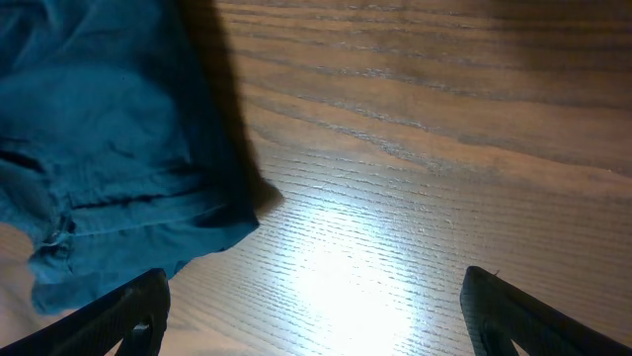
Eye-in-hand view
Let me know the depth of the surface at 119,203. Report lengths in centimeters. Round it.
21 cm
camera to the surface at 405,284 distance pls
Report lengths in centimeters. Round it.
22 cm
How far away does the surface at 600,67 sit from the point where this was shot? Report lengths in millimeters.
159 mm
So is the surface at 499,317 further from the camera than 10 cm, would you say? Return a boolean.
false
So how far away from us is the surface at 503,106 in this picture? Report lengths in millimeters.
177 mm
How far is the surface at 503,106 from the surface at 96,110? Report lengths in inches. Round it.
10 in
